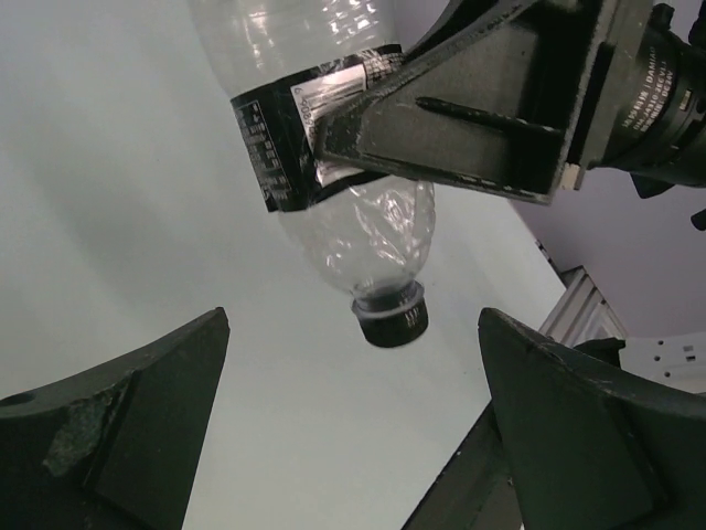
Between the spot at (59,183) and the spot at (126,80), the one that lies farther from the camera is the spot at (126,80).
For the spot at (281,400) versus the spot at (589,33), closer to the camera is the spot at (589,33).
The image puts the spot at (277,152) at a depth of 5.7 inches.
distance from the spot at (281,400) to the spot at (577,167) is roughly 13.3 inches
Relative to the camera, the spot at (598,232) sits at a depth of 29.4 inches.
The spot at (577,167) is at a depth of 6.1 inches.
